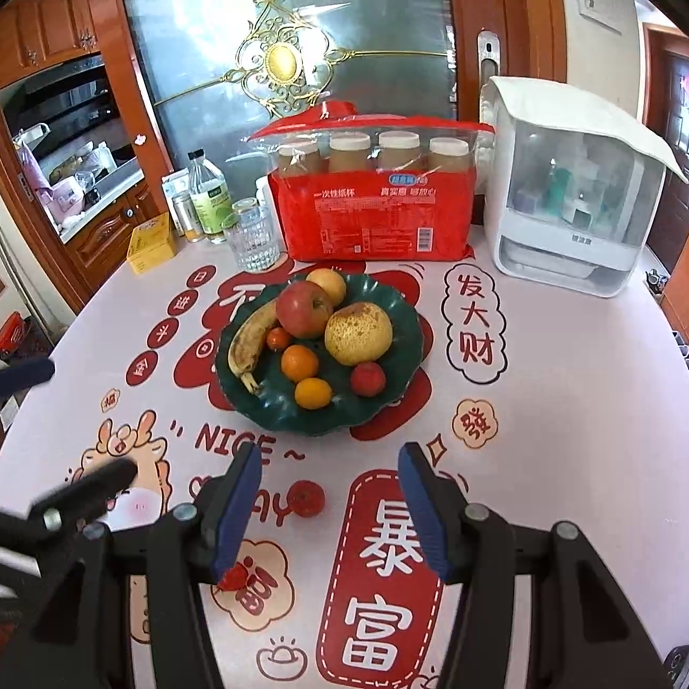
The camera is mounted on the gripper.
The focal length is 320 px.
<question>Width of the small red fruit at (368, 376) please. Use a full sentence.</question>
<answer>To fit around the small red fruit at (368, 376), the fingers should spread 1.3 in.</answer>
<question>Distance between the white appliance at (573, 173) and the small red fruit at (368, 376) please
Reply in plain English.</question>
<answer>Straight-line distance, the white appliance at (573, 173) to the small red fruit at (368, 376): 14.8 in.</answer>
<question>Which is closer: the small red fruit at (368, 376), the bottle at (209, 190)? Use a full sentence.</question>
<answer>In the comparison between the small red fruit at (368, 376) and the bottle at (209, 190), the closer to the camera is the small red fruit.</answer>
<question>So how far away from us is the white appliance at (573, 173) in this picture? Use a full sentence.</question>
<answer>Measured from the camera, the white appliance at (573, 173) is 10.6 in away.</answer>
